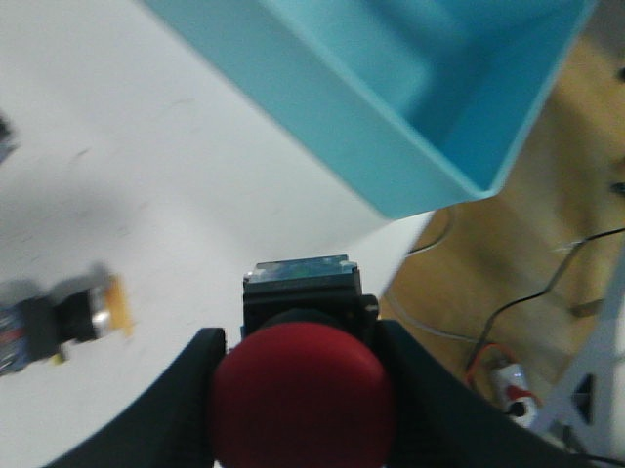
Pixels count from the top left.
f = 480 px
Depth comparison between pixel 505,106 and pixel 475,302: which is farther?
pixel 475,302

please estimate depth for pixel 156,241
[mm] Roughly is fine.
316 millimeters

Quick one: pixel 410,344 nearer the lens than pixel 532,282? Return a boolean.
true

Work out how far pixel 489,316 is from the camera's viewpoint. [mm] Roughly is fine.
1463 millimeters

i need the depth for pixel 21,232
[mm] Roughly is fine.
286 millimeters

